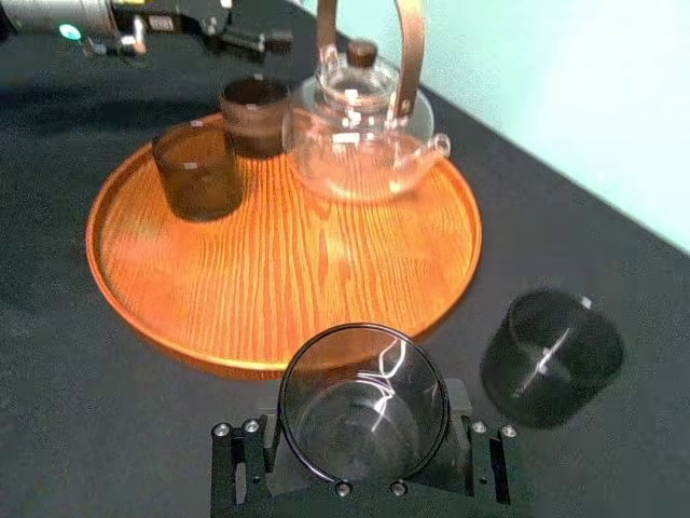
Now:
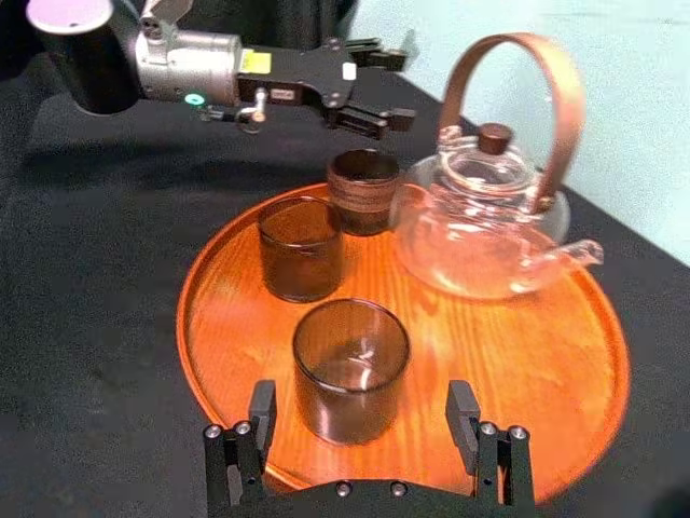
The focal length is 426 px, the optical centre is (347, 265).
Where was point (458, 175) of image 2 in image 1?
[336, 91]
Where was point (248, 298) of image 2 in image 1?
[156, 224]
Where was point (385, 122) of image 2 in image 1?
[264, 47]
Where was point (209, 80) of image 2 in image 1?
[81, 10]
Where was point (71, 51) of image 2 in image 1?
out of view
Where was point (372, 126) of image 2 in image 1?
[253, 52]
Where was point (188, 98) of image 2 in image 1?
[63, 31]
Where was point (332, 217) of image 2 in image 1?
[224, 140]
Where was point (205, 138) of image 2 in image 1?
[97, 80]
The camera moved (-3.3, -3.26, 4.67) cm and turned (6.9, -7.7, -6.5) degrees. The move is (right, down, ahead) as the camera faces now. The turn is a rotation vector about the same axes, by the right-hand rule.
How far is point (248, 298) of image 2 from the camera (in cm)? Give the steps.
Same point in image 1: (156, 224)
Lens distortion: small
With the camera's turn undone = (156, 224) rotated by (-6.9, 7.7, 6.5) degrees = (225, 259)
Parallax in y = 259 − 298 = -39 px
Pixels from centre = 259 − 265 = -6 px
Depth = (focal length × move down − pixels from centre × move ahead) / parallax = (426 × (-3.26) − (-6) × 4.67) / (-39) = (-1388.76 − (-28.02)) / (-39) = -1360.74 / (-39) = 34.9 cm
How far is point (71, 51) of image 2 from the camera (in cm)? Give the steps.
Same point in image 1: out of view, so can't triangulate
Depth ≈ 31.5 cm
